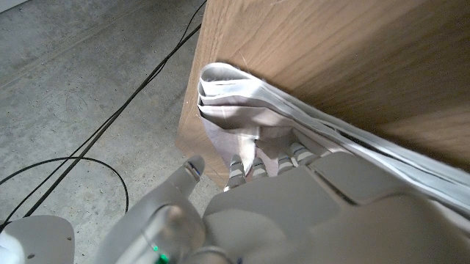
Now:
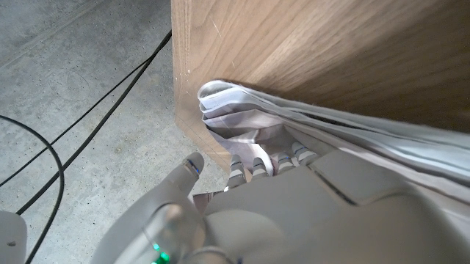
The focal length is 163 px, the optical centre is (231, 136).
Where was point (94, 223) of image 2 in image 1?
[83, 254]
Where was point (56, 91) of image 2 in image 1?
[53, 112]
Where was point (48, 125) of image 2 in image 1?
[41, 147]
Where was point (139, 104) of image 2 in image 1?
[138, 124]
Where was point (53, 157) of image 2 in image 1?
[43, 181]
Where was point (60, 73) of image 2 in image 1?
[59, 95]
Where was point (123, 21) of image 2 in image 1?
[125, 46]
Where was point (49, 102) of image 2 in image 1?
[44, 123]
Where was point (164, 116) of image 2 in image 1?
[163, 137]
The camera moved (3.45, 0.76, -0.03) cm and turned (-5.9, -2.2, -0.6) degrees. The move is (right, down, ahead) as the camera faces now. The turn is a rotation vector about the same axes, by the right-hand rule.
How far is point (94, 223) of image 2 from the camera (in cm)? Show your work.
In image 1: (83, 254)
Lens distortion: small, but non-square pixels can throw off triangulation
Depth ≈ 76.7 cm
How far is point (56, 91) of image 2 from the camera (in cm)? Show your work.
In image 1: (53, 112)
Lens distortion: small
With the camera's turn undone = (53, 112) rotated by (5.9, 2.2, 0.6) degrees = (63, 94)
Disparity in x = 63 - 56 = 7 px, too small to triangulate
Depth ≈ 77.2 cm
